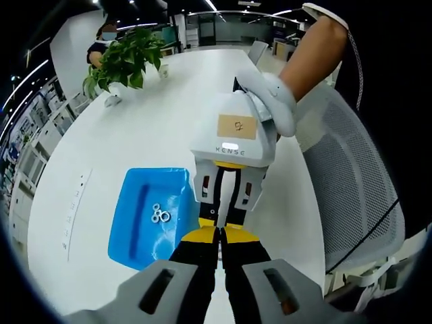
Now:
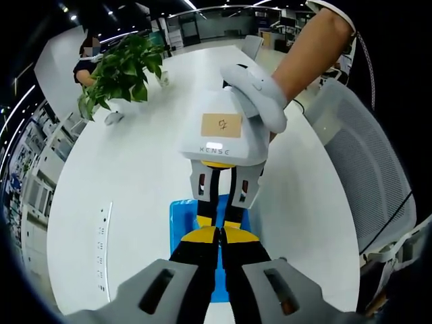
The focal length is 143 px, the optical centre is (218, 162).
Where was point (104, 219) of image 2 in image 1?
[82, 184]
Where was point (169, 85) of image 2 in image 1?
[167, 77]
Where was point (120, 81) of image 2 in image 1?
[123, 67]
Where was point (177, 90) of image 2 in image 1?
[173, 82]
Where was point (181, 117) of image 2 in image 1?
[167, 106]
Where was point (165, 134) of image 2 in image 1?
[149, 118]
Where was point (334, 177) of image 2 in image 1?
[305, 178]
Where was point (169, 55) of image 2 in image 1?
[179, 51]
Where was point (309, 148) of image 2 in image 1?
[282, 145]
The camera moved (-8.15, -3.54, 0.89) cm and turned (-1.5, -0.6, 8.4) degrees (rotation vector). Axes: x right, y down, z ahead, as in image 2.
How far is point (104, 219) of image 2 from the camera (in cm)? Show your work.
Match in image 1: (82, 184)
Lens distortion: too large to triangulate
Estimated depth ≈ 26.1 cm
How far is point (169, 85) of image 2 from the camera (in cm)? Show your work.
Match in image 1: (167, 77)
Lens distortion: too large to triangulate
Estimated depth ≈ 63.5 cm
